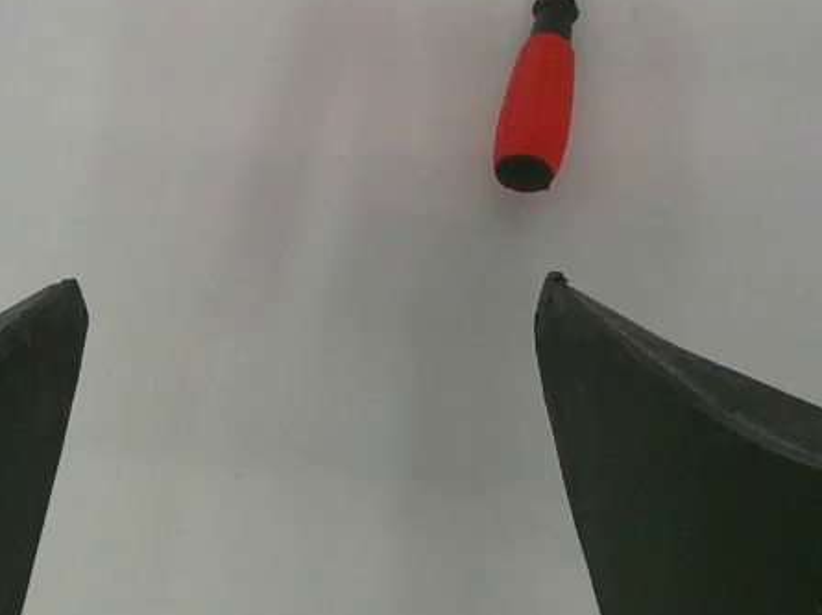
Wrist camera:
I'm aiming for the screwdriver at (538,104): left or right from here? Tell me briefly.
In the photo, the screwdriver at (538,104) is found to the right of the gripper.

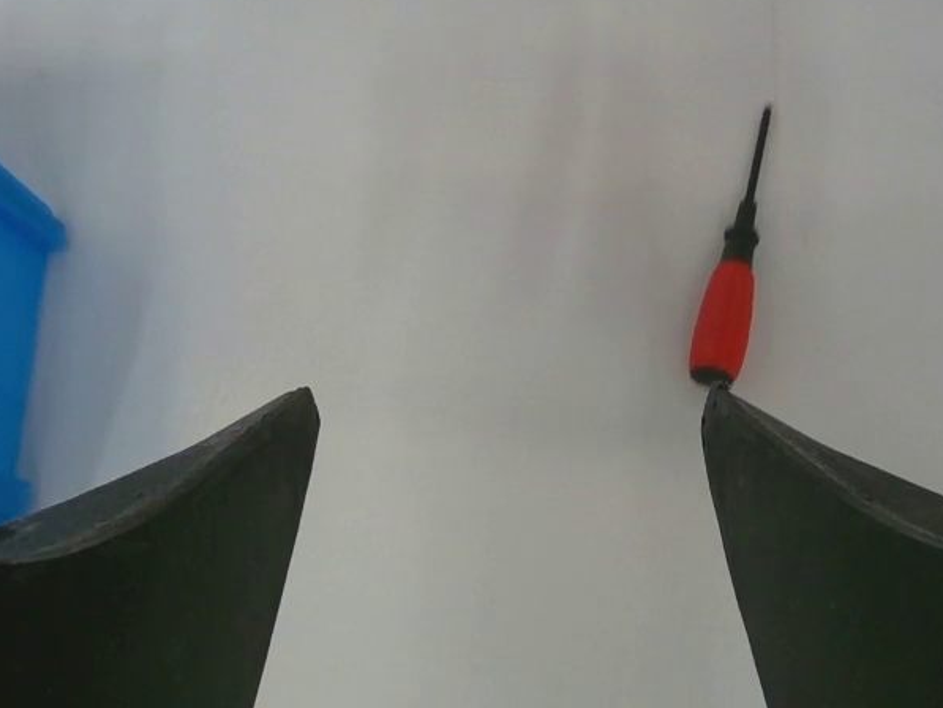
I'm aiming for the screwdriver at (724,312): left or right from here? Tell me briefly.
In the photo, the screwdriver at (724,312) is found to the right of the gripper.

